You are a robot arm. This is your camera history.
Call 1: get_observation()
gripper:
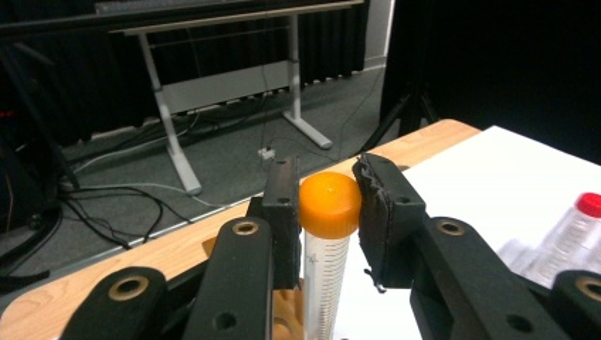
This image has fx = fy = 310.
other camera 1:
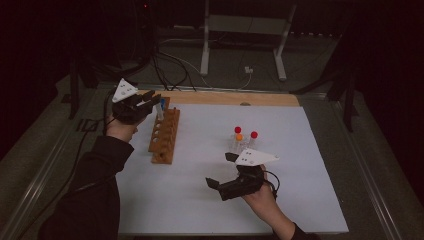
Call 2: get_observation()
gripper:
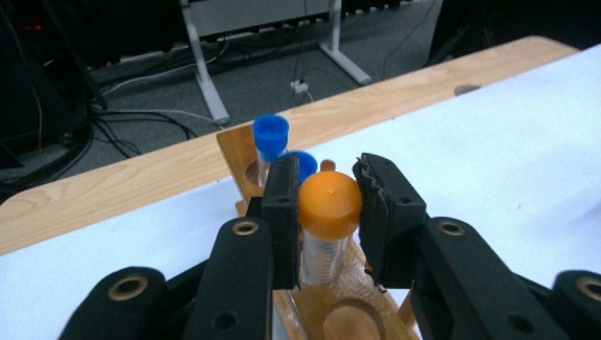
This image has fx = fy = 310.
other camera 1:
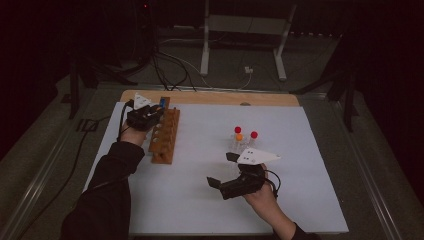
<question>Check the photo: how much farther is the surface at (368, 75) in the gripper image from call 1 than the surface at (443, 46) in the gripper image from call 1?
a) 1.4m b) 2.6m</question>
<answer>a) 1.4m</answer>
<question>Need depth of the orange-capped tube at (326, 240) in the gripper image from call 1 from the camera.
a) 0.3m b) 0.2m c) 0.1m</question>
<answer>c) 0.1m</answer>
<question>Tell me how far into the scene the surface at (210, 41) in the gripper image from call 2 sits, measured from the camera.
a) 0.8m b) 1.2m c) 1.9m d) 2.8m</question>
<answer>c) 1.9m</answer>
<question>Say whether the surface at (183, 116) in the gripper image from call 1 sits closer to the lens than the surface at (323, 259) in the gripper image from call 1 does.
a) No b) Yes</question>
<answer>a) No</answer>
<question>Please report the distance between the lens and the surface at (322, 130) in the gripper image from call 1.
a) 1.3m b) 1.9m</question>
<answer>b) 1.9m</answer>
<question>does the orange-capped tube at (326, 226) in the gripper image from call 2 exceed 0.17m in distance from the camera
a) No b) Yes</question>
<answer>a) No</answer>
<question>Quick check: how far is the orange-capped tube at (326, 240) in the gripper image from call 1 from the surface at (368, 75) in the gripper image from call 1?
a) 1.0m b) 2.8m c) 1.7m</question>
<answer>b) 2.8m</answer>
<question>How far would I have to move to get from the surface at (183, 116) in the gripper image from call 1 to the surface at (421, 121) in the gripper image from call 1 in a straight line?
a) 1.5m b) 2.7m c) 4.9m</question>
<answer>a) 1.5m</answer>
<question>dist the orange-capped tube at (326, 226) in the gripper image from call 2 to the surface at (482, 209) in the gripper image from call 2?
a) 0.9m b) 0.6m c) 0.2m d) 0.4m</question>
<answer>c) 0.2m</answer>
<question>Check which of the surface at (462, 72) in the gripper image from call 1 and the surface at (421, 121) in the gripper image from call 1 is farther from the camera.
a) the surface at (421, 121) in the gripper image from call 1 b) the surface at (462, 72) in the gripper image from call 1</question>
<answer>a) the surface at (421, 121) in the gripper image from call 1</answer>
